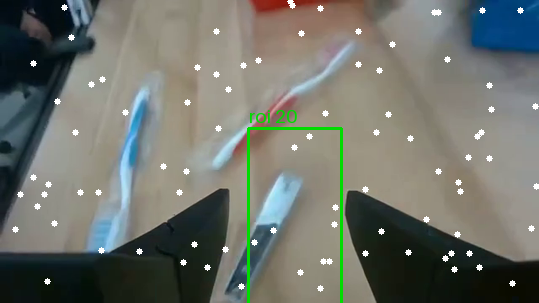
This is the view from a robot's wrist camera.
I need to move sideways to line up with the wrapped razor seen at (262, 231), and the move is 0.014 m to the left.
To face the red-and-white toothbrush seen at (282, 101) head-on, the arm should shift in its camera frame up.
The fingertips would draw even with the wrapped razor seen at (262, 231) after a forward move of 0.040 m.
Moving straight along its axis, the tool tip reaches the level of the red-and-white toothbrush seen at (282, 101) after 0.125 m.
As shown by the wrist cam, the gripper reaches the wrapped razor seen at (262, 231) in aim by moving down.
